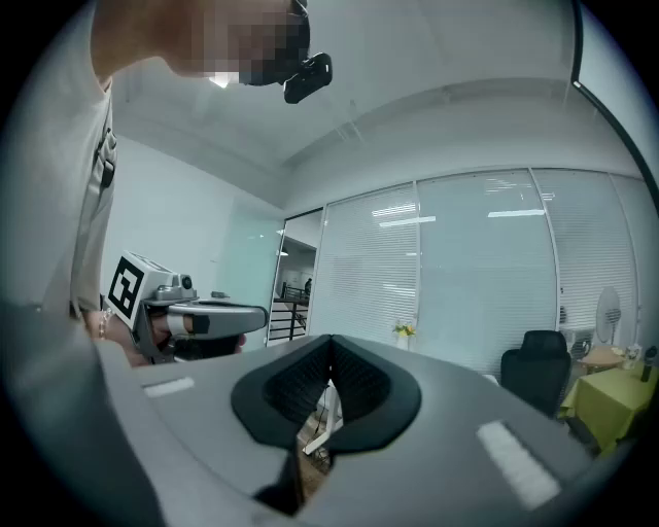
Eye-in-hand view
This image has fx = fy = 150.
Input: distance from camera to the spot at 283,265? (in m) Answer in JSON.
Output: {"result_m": 3.13}
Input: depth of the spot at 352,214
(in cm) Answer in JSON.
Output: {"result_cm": 170}
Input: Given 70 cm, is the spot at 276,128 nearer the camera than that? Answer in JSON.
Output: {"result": false}
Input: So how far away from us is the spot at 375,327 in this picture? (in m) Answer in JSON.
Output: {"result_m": 1.22}
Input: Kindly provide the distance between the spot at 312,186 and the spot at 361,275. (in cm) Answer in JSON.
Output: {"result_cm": 165}
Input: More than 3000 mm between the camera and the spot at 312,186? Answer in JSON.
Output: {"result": false}
